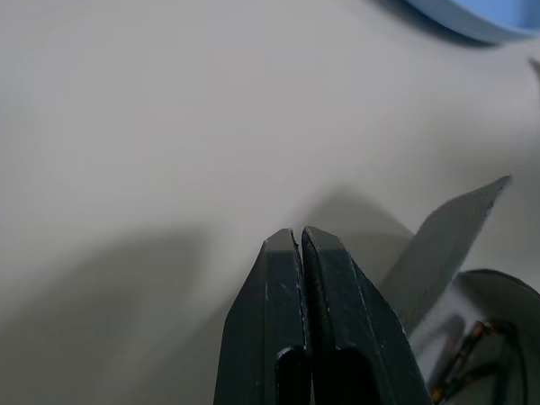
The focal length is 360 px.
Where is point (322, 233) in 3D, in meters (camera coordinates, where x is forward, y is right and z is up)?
(0.086, 0.013, -0.008)

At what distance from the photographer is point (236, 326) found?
6.4 cm

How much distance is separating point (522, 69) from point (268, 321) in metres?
0.286

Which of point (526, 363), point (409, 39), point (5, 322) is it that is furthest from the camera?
point (409, 39)

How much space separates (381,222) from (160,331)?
0.329 ft

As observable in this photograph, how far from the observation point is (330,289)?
66 millimetres

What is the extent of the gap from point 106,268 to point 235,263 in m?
0.042

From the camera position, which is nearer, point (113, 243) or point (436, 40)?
point (113, 243)

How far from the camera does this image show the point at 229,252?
4.98 inches

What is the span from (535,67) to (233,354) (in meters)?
0.309

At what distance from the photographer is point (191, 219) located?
0.127 meters

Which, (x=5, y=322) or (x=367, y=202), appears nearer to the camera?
(x=5, y=322)

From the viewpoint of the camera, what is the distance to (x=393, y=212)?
0.528 feet

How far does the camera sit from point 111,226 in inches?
4.62

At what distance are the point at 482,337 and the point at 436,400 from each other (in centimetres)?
3.4

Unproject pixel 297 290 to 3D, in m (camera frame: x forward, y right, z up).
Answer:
(0.069, 0.005, -0.017)

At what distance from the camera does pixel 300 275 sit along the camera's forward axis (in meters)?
0.075

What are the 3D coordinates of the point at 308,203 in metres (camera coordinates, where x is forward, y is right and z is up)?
(0.148, 0.016, -0.001)

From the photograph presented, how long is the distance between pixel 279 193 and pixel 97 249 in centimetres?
7.0

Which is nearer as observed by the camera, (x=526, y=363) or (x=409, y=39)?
(x=526, y=363)

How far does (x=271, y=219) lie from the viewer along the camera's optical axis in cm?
13.9

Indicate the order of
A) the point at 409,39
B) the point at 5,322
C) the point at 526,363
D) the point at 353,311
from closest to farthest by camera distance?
the point at 353,311, the point at 5,322, the point at 526,363, the point at 409,39

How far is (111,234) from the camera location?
116 millimetres
